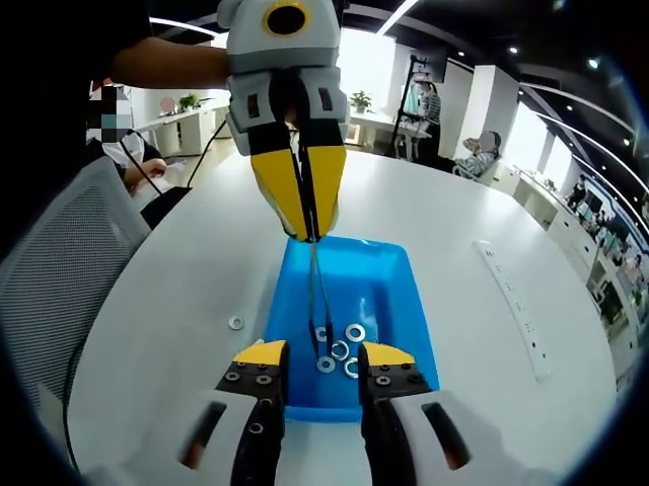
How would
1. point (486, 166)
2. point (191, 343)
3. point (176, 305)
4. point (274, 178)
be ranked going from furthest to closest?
1. point (486, 166)
2. point (176, 305)
3. point (191, 343)
4. point (274, 178)

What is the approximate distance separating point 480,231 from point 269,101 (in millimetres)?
470

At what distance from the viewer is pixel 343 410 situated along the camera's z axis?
9.9cm

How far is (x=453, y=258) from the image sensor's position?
299mm

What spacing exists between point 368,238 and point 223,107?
402.7 centimetres

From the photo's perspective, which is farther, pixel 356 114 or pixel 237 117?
pixel 356 114

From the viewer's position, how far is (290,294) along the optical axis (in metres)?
0.218

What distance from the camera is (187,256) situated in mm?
237

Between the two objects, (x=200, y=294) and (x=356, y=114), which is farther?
(x=356, y=114)

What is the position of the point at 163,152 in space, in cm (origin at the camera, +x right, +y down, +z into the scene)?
(-261.3, -153.7, 246.7)

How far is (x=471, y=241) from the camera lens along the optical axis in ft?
1.137

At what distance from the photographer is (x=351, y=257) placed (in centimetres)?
22.6

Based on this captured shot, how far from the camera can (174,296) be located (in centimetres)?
19.1

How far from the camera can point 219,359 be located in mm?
153

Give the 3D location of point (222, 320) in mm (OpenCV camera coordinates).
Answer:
(-101, 71, 183)

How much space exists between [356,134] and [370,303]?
365.6cm

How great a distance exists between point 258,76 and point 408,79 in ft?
6.083

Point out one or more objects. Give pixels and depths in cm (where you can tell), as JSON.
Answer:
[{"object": "washers", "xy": [344, 347], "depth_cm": 17.8}, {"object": "tweezers", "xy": [311, 265]}]
